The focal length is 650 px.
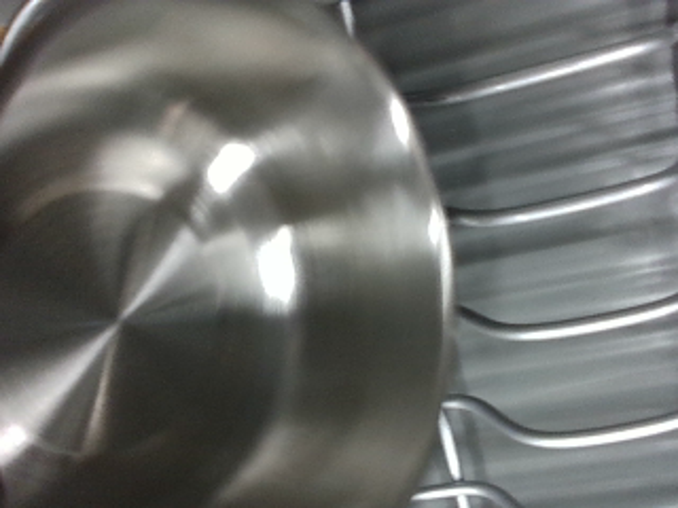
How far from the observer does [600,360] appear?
0.21 metres

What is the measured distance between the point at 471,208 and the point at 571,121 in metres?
0.04

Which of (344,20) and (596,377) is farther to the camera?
(596,377)

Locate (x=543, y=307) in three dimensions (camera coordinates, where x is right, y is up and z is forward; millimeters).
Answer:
(63, -18, 211)

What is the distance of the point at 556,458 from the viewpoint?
0.23 m

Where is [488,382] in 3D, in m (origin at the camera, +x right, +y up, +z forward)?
(0.047, -0.044, 0.221)

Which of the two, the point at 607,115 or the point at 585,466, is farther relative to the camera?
the point at 585,466

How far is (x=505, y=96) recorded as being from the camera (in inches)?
7.59

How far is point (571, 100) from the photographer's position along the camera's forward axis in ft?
0.63

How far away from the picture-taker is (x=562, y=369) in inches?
8.52

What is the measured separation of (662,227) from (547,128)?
0.153 ft

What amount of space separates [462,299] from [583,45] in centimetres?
8.5

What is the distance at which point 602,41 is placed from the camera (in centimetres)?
18.5

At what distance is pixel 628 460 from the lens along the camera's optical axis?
22.2 centimetres

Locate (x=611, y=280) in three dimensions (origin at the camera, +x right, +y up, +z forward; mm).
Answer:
(82, -9, 206)

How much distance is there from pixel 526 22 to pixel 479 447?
0.461 ft

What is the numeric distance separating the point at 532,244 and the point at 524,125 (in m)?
0.04

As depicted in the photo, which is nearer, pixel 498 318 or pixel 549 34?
pixel 549 34

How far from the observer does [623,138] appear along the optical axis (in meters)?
0.19

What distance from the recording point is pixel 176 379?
212 millimetres

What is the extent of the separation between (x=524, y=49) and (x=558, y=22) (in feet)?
0.04
